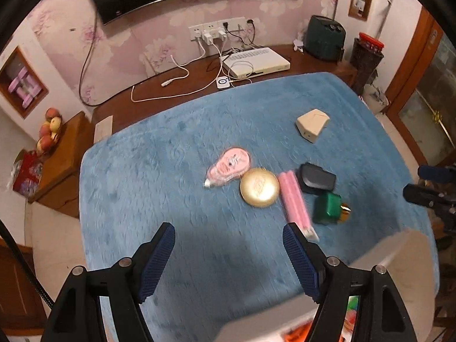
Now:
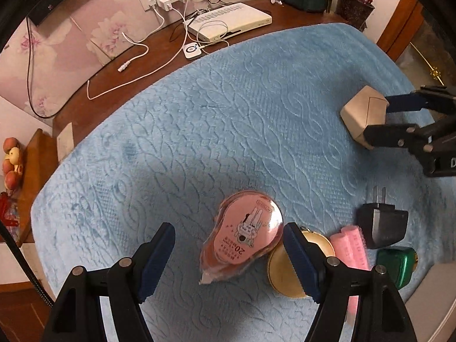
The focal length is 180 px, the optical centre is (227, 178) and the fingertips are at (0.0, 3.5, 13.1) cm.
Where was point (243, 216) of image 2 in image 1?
[232, 155]
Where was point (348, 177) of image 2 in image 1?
[293, 153]
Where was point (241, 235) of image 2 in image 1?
[230, 163]
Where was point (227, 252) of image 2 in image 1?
[221, 169]
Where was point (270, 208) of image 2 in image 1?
[246, 154]
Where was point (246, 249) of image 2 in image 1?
[231, 169]
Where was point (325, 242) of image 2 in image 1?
[275, 179]
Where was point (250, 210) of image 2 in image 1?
[236, 153]
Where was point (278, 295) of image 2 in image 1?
[244, 204]
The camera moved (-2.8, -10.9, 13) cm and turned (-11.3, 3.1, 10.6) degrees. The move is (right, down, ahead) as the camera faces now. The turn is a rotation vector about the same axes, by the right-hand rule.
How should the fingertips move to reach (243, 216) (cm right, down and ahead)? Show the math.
Match in image 1: (232, 155)
Lens distortion: small
Corrected for the turn = (232, 155) rotated by (11.3, -3.1, -10.6) degrees = (214, 118)
Disparity in y = 118 − 216 = -98 px
Pixels from centre = 118 − 178 = -60 px
Depth = (focal length × move down − pixels from centre × move ahead) ÷ disparity = (180 × (-10.9) − (-60) × 13) ÷ (-98) = (-1962 − (-780)) ÷ (-98) = -1182 ÷ (-98) = 12.1 cm
Right of the camera = (x − centre x) × depth ÷ focal length = (243 − 227) × 12.1 ÷ 180 = 1.1 cm
Down from the camera = (y − centre y) × depth ÷ focal length = (216 − 178) × 12.1 ÷ 180 = 2.6 cm
From the fingertips = (right, down, depth) − fingertips = (1.1, 2.6, 12.1) − (0.0, 3.5, 13.1) = (1.1, -0.9, -1.0) cm
Would closing now pinch that exact spot? maybe
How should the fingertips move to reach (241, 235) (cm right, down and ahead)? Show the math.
Match in image 1: (230, 163)
Lens distortion: small
Corrected for the turn = (230, 163) rotated by (11.3, -3.1, -10.6) degrees = (214, 127)
Disparity in y = 127 − 235 = -108 px
Pixels from centre = 127 − 178 = -51 px
Depth = (focal length × move down − pixels from centre × move ahead) ÷ disparity = (180 × (-10.9) − (-51) × 13) ÷ (-108) = (-1962 − (-663)) ÷ (-108) = -1299 ÷ (-108) = 12.0 cm
Right of the camera = (x − centre x) × depth ÷ focal length = (241 − 227) × 12.0 ÷ 180 = 0.9 cm
Down from the camera = (y − centre y) × depth ÷ focal length = (235 − 178) × 12.0 ÷ 180 = 3.8 cm
From the fingertips = (right, down, depth) − fingertips = (0.9, 3.8, 12.0) − (0.0, 3.5, 13.1) = (0.9, 0.3, -1.1) cm
Would closing now pinch that exact spot? yes
